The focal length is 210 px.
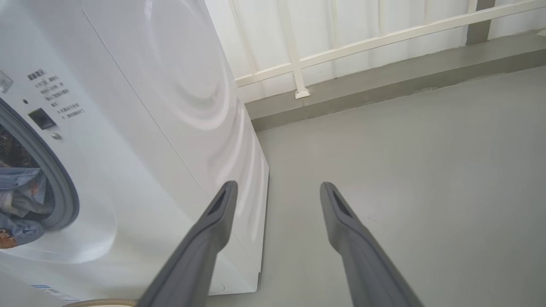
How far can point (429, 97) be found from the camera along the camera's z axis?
83.1cm

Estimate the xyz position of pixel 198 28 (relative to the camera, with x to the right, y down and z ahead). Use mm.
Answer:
(-145, -241, 412)

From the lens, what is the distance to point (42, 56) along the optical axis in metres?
0.159

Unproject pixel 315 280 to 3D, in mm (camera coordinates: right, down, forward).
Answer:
(88, 264, 424)

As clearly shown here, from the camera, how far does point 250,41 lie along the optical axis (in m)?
0.942

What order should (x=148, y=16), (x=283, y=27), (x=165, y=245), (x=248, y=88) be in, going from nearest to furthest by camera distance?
(x=148, y=16), (x=165, y=245), (x=283, y=27), (x=248, y=88)

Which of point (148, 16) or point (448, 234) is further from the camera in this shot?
point (448, 234)

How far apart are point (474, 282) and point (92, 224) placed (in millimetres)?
643

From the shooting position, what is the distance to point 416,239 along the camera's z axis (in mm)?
427

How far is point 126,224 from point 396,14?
1.121 metres

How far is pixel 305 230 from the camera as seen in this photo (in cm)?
52.6

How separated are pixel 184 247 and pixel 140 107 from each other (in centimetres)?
21.5

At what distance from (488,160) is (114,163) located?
2.555 feet

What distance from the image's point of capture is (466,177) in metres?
0.503

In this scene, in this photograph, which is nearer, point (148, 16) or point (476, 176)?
point (148, 16)

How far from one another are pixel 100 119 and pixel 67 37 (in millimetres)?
71

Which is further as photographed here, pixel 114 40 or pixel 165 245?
pixel 165 245

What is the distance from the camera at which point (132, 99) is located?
0.721ft

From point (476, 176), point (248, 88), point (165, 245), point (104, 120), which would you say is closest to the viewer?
point (104, 120)

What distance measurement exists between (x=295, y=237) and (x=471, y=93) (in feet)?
2.754

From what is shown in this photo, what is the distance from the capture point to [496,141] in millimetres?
554

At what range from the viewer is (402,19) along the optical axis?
2.803 feet

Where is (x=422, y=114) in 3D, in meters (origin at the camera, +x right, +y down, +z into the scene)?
(0.547, -0.132, 0.758)
